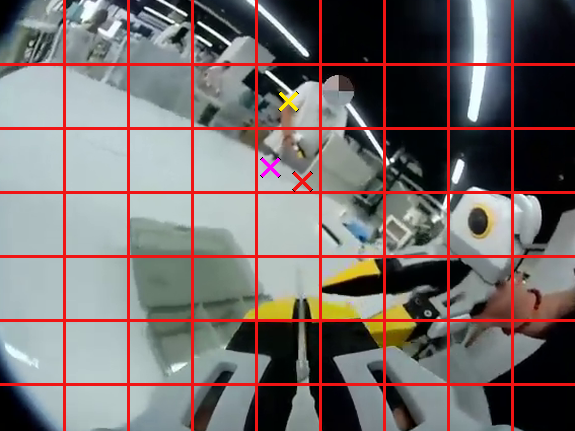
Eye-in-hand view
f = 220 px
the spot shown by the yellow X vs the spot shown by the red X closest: the spot shown by the red X
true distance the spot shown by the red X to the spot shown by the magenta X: 199 millimetres
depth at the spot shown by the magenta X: 1154 millimetres
